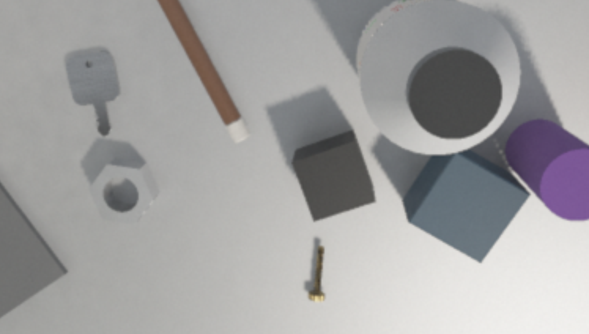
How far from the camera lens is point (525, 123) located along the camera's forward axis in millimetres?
408

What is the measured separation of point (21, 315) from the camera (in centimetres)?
45.3

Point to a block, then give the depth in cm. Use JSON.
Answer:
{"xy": [333, 175], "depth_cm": 38.8}

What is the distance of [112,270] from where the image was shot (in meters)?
0.443

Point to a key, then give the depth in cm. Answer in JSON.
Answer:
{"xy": [95, 84], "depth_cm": 41.4}

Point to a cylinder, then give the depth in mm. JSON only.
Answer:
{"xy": [563, 170], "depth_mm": 339}

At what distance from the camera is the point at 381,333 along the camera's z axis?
0.442m

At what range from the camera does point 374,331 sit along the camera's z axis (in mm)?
442

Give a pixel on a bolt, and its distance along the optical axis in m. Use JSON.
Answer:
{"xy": [317, 287], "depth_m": 0.431}

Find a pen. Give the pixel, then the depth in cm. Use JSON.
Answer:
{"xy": [194, 48], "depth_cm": 40.1}

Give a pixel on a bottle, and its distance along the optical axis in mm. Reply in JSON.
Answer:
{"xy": [441, 79], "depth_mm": 262}

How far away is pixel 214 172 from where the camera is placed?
1.397ft

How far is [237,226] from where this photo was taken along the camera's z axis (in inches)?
17.01

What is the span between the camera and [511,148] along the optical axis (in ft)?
1.316
